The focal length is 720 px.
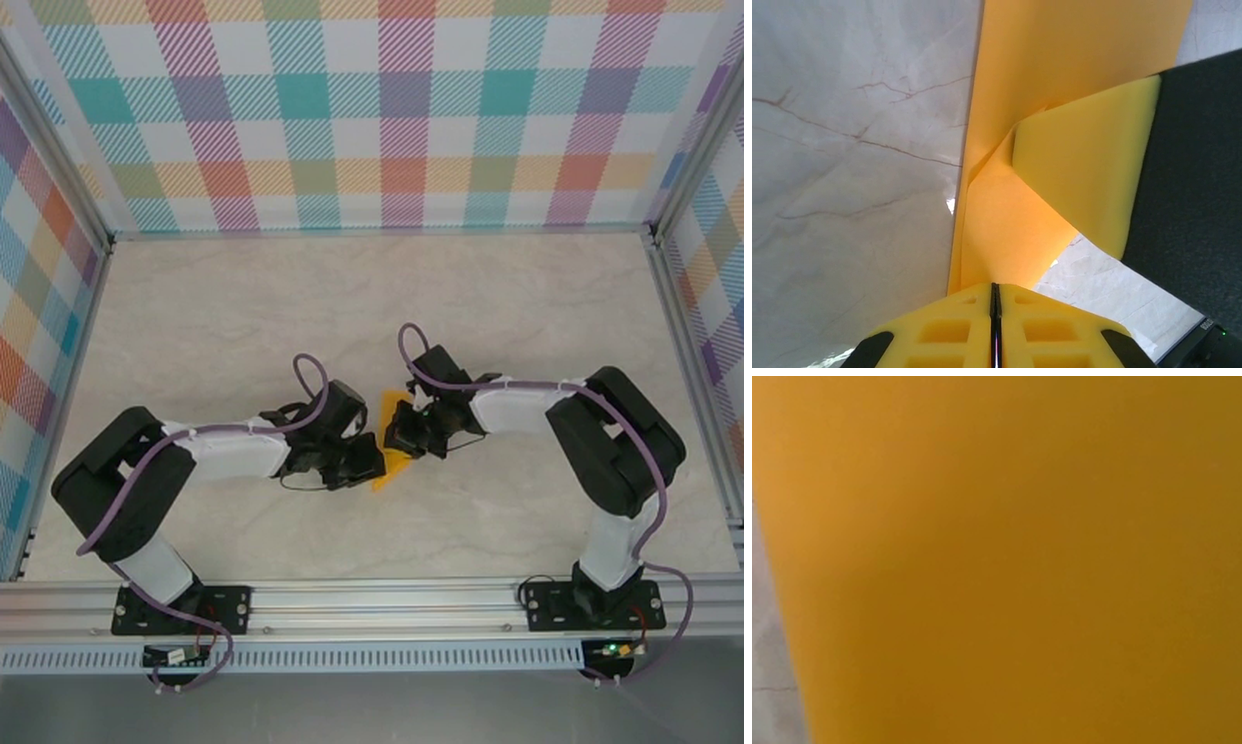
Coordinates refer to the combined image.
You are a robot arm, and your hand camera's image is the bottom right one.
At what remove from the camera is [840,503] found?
0.075 m

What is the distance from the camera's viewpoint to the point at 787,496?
0.258 ft

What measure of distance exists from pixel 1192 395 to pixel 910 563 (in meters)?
0.033

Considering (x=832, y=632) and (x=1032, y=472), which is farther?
(x=832, y=632)

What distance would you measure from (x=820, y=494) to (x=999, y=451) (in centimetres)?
2.4

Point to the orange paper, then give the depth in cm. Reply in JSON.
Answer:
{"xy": [1143, 500], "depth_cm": 5.7}

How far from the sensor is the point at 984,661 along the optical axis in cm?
7.3

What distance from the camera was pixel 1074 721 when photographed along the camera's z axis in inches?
2.77

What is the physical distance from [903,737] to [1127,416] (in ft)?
0.162

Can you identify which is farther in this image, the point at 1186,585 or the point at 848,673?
the point at 848,673

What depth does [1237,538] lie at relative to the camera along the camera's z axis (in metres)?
0.055

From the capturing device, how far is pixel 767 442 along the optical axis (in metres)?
0.077

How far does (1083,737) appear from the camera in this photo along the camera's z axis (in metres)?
0.071

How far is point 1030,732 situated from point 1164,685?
0.055 feet

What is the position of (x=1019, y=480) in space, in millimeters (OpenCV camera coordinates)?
(2, -7, 62)

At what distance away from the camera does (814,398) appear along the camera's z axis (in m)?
0.070

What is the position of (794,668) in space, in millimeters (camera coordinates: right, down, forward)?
(-27, 15, 94)
